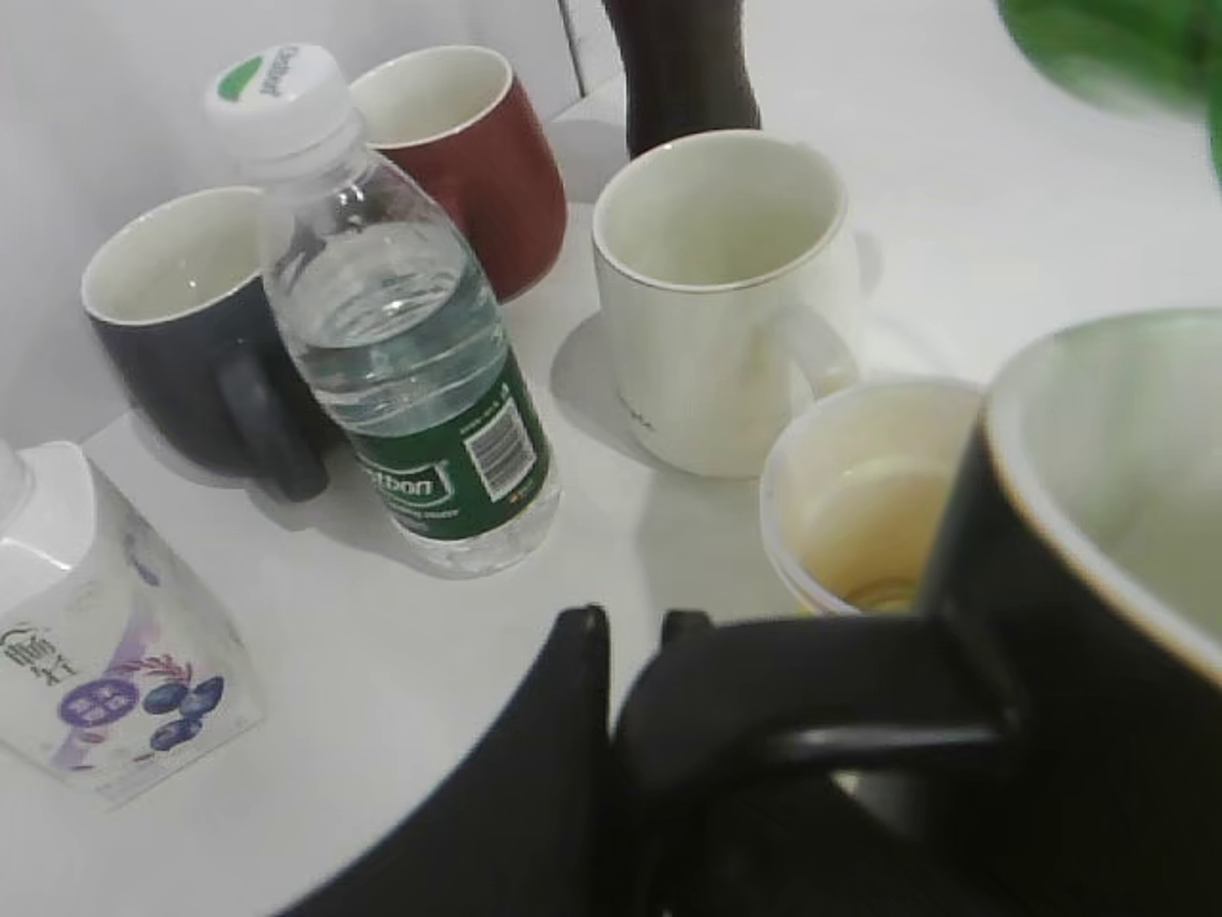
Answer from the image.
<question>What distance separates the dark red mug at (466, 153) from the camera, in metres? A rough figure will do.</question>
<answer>0.36 metres</answer>
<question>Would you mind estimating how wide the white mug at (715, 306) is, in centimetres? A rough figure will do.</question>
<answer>8 centimetres</answer>
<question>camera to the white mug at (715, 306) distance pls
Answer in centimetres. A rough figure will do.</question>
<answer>27 centimetres</answer>
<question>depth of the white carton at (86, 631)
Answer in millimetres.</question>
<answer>245 millimetres</answer>
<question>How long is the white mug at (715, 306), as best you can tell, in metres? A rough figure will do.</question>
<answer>0.12 metres</answer>
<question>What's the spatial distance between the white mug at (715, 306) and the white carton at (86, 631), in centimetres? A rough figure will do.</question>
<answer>19 centimetres</answer>
